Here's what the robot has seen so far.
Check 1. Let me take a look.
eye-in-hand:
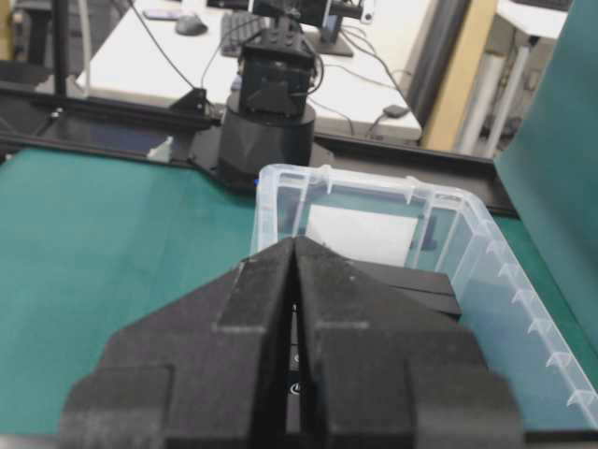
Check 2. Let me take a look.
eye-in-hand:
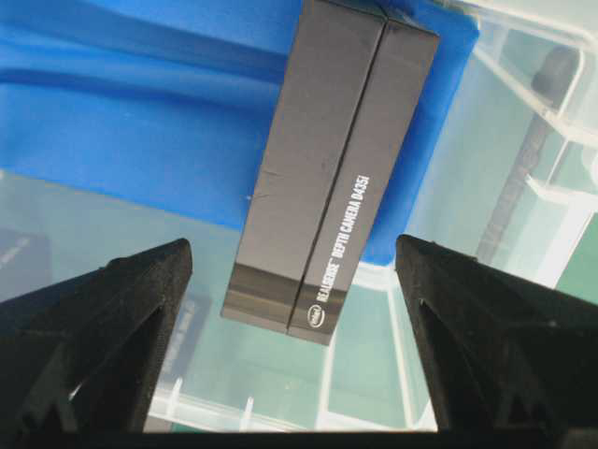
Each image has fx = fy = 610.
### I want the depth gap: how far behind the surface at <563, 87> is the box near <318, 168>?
Estimated 50 millimeters.

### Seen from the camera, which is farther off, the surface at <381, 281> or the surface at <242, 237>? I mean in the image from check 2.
It's the surface at <381, 281>.

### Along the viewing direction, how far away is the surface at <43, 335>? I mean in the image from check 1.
It's about 494 millimeters away.

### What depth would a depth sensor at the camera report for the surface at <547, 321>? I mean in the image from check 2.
91 millimeters from the camera.

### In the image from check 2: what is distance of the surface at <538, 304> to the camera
The depth is 98 millimeters.

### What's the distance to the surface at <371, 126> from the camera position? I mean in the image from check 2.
I'd say 236 millimeters.

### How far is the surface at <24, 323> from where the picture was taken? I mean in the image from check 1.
It's about 504 millimeters away.

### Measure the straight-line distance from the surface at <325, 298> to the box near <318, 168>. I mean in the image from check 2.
Roughly 60 millimeters in a straight line.

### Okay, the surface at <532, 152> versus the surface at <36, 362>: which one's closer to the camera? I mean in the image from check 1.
That's the surface at <36, 362>.

